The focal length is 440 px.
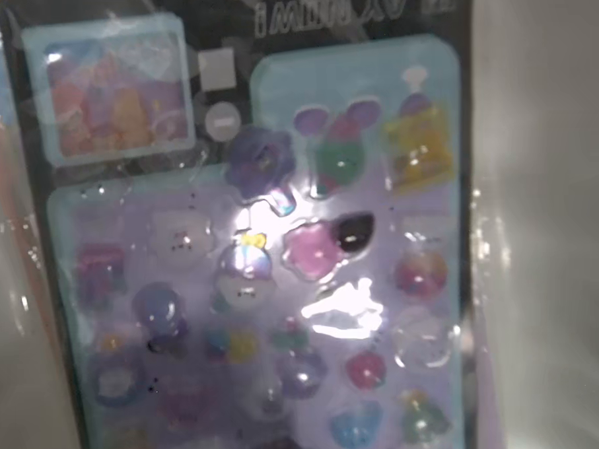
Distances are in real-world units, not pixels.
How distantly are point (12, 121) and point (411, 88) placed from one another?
0.243ft

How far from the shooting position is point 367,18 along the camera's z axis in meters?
0.087

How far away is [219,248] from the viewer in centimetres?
8.6

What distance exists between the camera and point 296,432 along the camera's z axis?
0.096 metres

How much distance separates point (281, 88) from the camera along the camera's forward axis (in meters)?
0.084

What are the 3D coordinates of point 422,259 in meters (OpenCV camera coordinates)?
(0.023, 0.007, 0.098)

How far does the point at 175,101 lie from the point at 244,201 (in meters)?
0.022

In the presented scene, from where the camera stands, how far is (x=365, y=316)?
0.097 metres

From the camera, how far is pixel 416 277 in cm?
9.8

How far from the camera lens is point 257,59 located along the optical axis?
0.082 m

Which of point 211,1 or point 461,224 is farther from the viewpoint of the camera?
point 461,224

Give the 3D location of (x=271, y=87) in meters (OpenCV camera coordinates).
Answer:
(-0.006, -0.024, 0.084)

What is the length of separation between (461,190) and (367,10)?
0.037 metres

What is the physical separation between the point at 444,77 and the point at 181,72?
0.049 m

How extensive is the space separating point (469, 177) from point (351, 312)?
0.111ft

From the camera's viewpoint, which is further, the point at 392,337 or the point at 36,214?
the point at 392,337

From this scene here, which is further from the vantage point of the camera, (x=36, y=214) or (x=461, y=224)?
(x=461, y=224)

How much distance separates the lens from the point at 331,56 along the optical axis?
3.38 inches

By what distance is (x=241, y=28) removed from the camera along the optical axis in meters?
0.080

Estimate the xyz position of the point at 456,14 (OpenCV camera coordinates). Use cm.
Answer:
(2.7, -3.6, 9.1)
